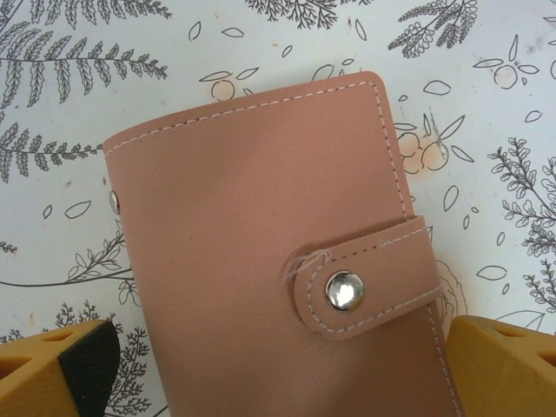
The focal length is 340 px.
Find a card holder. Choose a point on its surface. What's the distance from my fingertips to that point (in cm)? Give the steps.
Where the fingertips would meet: pixel (281, 336), depth ≈ 9.3 cm
Card holder: pixel (269, 234), depth ≈ 8.0 cm
Ahead = object depth - fingertip depth = 8.0 - 9.3 = -1.3 cm
Right of the fingertips ≈ -0.3 cm
Down from the fingertips ≈ -2.9 cm
Straight-line distance = √(ahead² + right² + down²) = √((-1.3)² + (-0.3)² + (-2.9)²) = 3.2 cm
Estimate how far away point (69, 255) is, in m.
0.105
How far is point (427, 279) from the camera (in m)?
0.084
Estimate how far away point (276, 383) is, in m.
0.079
